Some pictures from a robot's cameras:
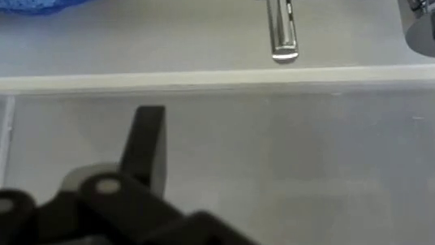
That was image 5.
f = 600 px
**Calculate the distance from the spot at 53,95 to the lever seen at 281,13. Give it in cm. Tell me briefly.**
14.7 cm

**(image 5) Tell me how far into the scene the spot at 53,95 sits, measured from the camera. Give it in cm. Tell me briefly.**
Estimated at 32.5 cm.

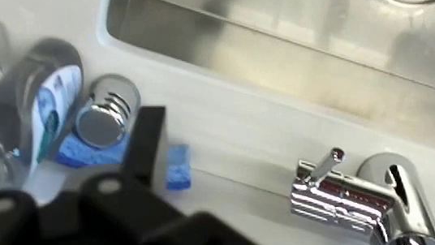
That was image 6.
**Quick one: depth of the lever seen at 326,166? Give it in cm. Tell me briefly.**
Around 48.3 cm.

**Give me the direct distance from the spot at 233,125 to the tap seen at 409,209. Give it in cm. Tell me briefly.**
Looks like 16.0 cm.

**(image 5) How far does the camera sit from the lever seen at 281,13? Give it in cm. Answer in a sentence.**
That's 23.9 cm.

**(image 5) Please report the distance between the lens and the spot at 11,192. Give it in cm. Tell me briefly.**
About 11.2 cm.

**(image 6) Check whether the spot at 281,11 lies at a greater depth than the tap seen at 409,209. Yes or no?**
Yes

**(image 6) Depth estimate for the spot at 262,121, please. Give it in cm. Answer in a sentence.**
I'd estimate 52.4 cm.

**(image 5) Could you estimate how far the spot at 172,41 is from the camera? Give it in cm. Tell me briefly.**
Depth: 32.5 cm.

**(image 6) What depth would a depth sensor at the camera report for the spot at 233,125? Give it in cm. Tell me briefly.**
Depth: 52.8 cm.

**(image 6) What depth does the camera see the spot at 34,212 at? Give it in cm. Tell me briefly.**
Around 10.9 cm.

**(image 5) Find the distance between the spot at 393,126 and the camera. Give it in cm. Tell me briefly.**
31.2 cm from the camera.

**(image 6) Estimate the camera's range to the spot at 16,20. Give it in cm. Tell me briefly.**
Looks like 49.6 cm.

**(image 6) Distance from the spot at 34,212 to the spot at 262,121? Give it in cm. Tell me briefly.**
roughly 42.2 cm

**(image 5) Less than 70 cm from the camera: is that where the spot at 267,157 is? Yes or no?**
Yes

